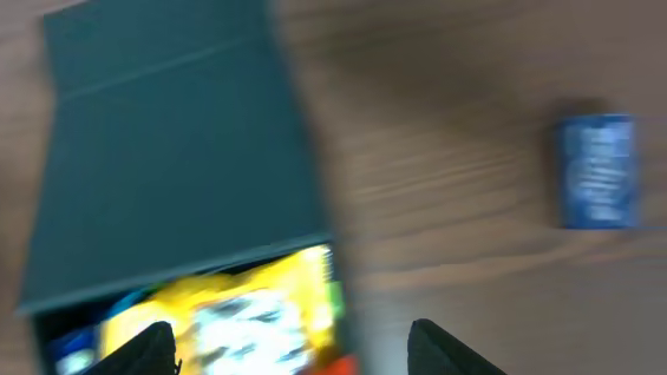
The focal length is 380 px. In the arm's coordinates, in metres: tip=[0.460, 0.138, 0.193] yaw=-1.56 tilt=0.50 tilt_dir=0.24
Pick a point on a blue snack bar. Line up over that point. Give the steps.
Blue snack bar: pixel (600, 196)
Going straight down, the gripper lands at: (315, 280)
Offset right in the image ≈ 0.188 m
Offset up in the image ≈ 0.054 m
Image right, in the arm's axes = (cos(yaw), sin(yaw)) = (cos(-1.56), sin(-1.56)) = (0.011, -1.000)
Image up, in the arm's axes = (-sin(yaw), cos(yaw)) = (1.000, 0.011)
Move = offset right × image right + offset up × image up = 0.188 × (0.011, -1.000) + 0.054 × (1.000, 0.011) = (0.056, -0.187) m
Goal = tip + move = (0.460, 0.138) + (0.056, -0.187) = (0.516, -0.049) m
Length of the move = √(0.056² + (-0.187)²) = 0.195 m
Lined up before the move (within 0.02 m)? 0.195 ≥ 0.02, so no
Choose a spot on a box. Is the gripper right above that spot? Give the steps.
Box: pixel (180, 196)
Going straight down, the gripper lands at: (315, 280)
Offset right in the image ≈ -0.087 m
Offset up in the image ≈ 0.052 m
Image right, in the arm's axes = (cos(yaw), sin(yaw)) = (cos(-1.56), sin(-1.56)) = (0.011, -1.000)
Image up, in the arm's axes = (-sin(yaw), cos(yaw)) = (1.000, 0.011)
Move = offset right × image right + offset up × image up = -0.087 × (0.011, -1.000) + 0.052 × (1.000, 0.011) = (0.051, 0.088) m
Goal = tip + move = (0.460, 0.138) + (0.051, 0.088) = (0.511, 0.226) m
Length of the move = √(0.051² + 0.088²) = 0.102 m
Lined up (within 0.02 m)? 0.102 ≥ 0.02, so no
